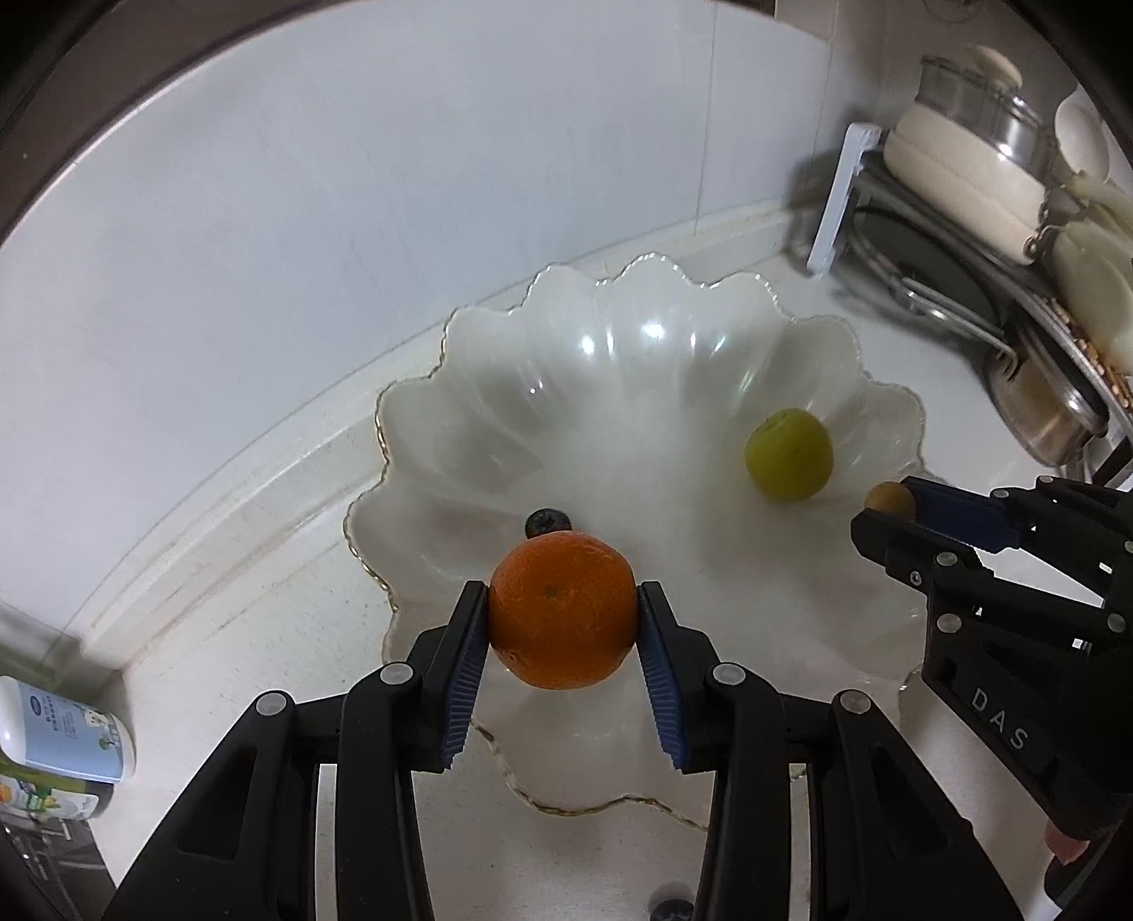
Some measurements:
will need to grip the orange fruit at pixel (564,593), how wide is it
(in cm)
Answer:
3.8
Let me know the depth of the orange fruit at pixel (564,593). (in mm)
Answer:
104
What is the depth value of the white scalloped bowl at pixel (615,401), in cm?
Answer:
25.7
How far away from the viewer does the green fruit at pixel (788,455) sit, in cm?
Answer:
19.2
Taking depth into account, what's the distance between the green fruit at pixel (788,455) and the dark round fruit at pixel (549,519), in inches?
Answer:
4.8
